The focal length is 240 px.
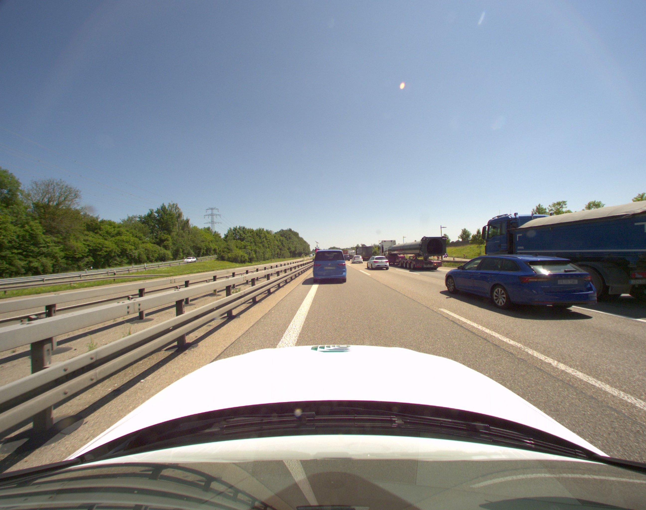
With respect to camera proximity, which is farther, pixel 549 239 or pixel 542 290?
pixel 549 239

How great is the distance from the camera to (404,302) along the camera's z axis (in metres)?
7.62

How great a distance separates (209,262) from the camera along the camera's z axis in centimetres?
6295

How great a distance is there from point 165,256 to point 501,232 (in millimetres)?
72740

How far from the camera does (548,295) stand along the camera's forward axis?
5.37m

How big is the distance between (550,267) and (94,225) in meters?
62.5

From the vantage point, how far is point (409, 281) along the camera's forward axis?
13.3 meters

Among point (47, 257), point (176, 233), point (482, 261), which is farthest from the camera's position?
point (176, 233)

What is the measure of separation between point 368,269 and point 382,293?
15.6 metres

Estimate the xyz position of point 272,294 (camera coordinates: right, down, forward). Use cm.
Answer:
(-224, 164, 978)

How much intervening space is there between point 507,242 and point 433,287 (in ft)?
13.1

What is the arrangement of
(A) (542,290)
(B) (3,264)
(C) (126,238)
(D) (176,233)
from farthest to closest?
(D) (176,233), (C) (126,238), (B) (3,264), (A) (542,290)

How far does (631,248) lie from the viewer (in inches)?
251

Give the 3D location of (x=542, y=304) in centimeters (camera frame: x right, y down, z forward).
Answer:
(485, 114, 545)

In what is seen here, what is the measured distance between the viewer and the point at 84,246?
39.8 m

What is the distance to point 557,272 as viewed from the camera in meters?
5.54

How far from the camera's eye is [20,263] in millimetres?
30449

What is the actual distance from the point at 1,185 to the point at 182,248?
41506 mm

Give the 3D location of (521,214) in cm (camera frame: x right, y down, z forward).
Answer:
(885, -177, 1104)

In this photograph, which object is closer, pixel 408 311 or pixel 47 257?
pixel 408 311

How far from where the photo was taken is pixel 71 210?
37.6m

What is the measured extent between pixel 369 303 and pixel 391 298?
46.7 inches
